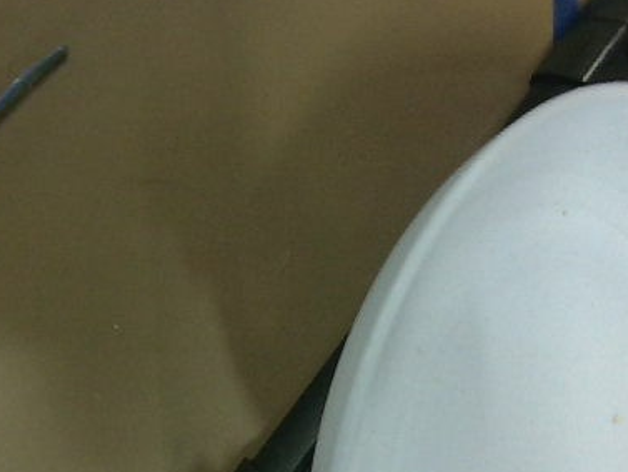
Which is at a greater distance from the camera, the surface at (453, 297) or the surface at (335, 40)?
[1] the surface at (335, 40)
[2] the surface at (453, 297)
1
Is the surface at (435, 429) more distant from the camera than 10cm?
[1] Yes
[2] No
1
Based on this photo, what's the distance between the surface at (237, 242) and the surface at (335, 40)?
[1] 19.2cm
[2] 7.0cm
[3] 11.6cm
2
